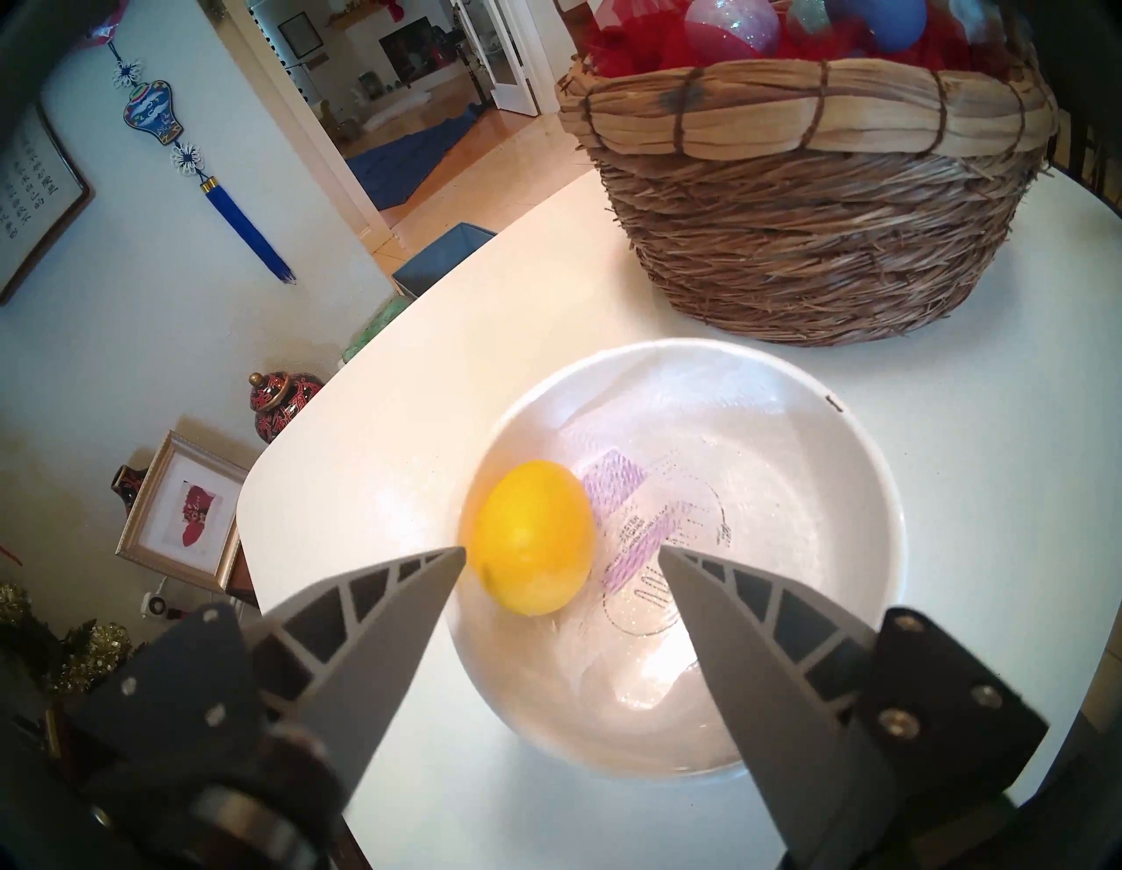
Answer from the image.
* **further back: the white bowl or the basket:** the white bowl
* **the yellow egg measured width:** 4.3cm
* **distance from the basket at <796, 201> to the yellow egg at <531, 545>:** 14.5cm
